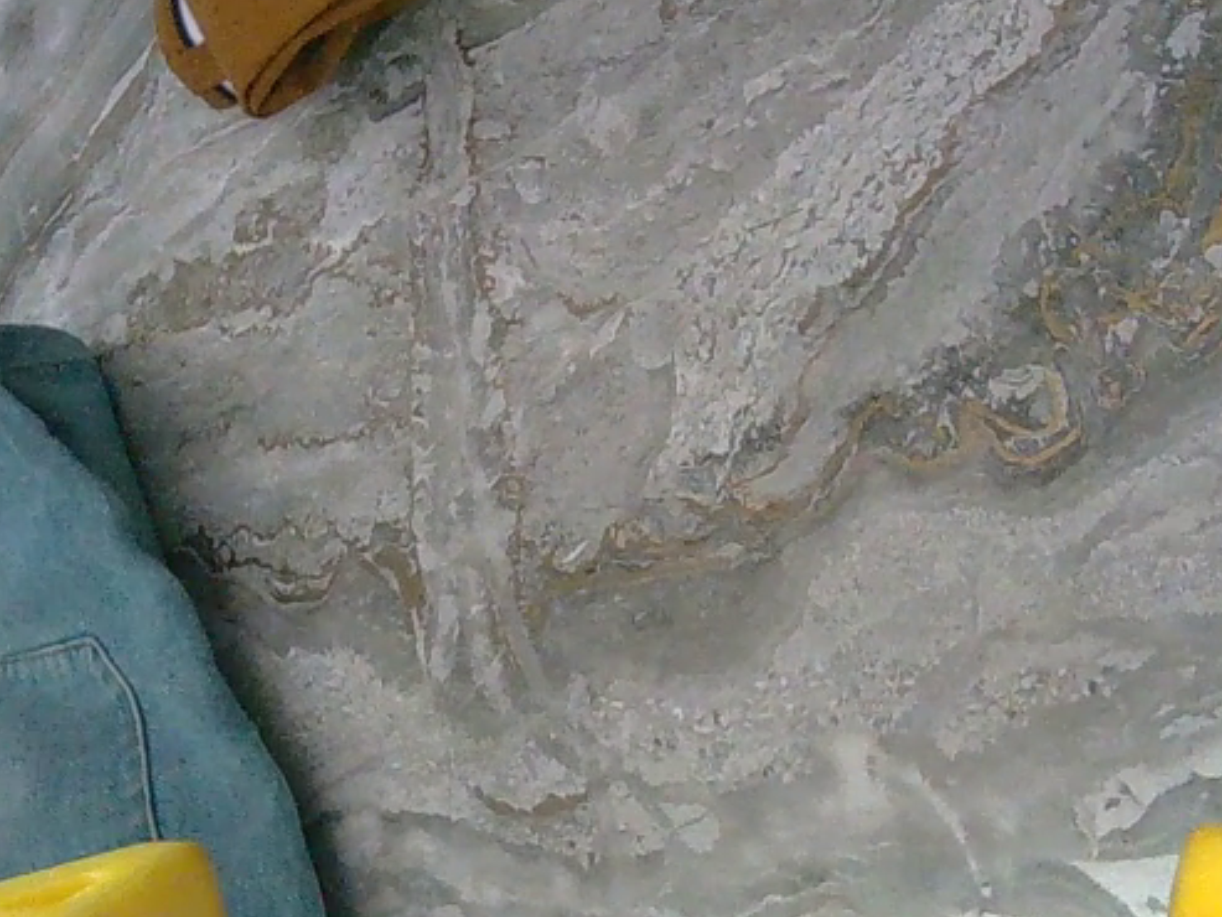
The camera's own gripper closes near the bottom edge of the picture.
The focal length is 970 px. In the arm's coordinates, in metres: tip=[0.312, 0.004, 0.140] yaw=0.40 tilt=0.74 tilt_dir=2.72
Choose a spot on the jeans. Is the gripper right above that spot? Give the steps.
Jeans: pixel (40, 665)
Going straight down, the gripper lands at: (1016, 722)
Offset right in the image ~ -0.336 m
Offset up in the image ~ 0.007 m
Image right, in the arm's axes = (cos(yaw), sin(yaw)) = (cos(0.40), sin(0.40)) = (0.921, 0.389)
Image up, in the arm's axes = (-sin(yaw), cos(yaw)) = (-0.389, 0.921)
Move = offset right * image right + offset up * image up = -0.336 * (0.921, 0.389) + 0.007 * (-0.389, 0.921) = (-0.312, -0.124) m
New position = tip + move = (0.312, 0.004) + (-0.312, -0.124) = (0.000, -0.120) m
Distance to move = sqrt((-0.312)**2 + (-0.124)**2) = 0.336 m
Lined up (within 0.02 m)? 0.336 >= 0.02, so no
